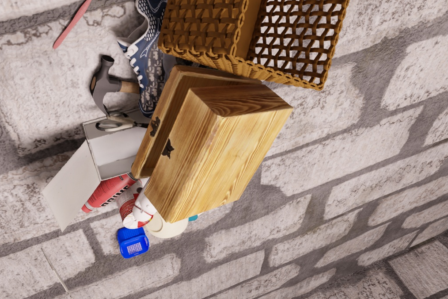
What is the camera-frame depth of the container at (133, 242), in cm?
133.6
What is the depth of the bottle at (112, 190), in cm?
110.1
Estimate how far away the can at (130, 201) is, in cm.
113.8
